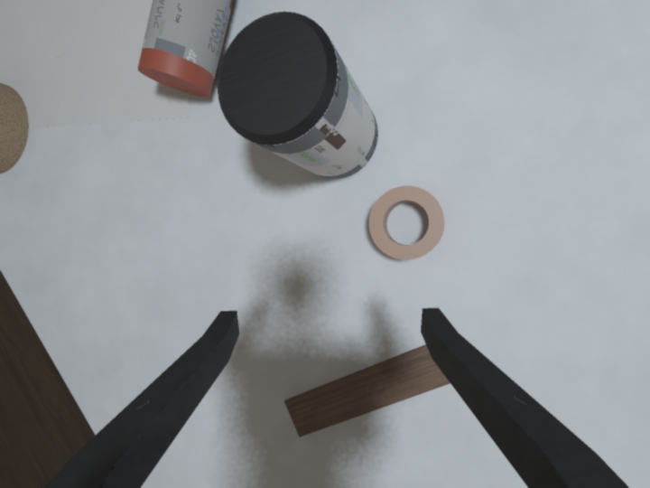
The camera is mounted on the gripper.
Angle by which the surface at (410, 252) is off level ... 0°
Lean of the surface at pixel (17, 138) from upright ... 1°
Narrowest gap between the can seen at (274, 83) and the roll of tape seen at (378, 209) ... 1.1 inches
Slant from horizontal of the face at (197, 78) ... 74°
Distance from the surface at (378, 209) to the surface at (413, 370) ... 4.8 inches
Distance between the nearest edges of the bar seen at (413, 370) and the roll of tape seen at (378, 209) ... 2.4 inches
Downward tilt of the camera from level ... 72°
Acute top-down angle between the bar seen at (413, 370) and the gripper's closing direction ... 25°
